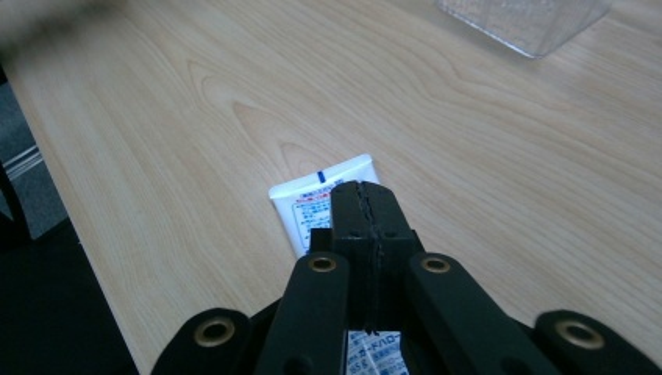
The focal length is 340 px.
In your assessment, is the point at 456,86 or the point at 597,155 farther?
the point at 456,86

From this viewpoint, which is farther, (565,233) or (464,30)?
(464,30)

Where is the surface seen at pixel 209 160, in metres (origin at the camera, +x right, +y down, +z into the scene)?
(-0.078, -0.017, 0.220)

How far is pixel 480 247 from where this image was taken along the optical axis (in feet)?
0.552

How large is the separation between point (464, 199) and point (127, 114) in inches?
9.59

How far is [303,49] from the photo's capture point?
0.870ft

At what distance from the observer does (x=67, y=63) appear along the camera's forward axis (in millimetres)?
299

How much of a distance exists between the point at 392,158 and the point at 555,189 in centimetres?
8.7

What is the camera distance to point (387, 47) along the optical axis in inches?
9.95

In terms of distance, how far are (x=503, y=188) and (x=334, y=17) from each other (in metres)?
0.193

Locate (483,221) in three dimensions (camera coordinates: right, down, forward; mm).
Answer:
(79, 18, 175)

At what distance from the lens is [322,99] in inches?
9.22

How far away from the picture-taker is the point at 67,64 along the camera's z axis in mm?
297

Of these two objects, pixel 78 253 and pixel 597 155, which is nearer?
pixel 597 155

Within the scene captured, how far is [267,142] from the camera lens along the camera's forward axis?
22.1 centimetres

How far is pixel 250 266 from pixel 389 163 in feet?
0.321

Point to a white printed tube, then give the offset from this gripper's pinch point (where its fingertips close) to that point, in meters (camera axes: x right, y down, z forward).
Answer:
(316, 202), offset (-0.017, 0.002, 0.081)

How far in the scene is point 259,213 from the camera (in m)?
0.195
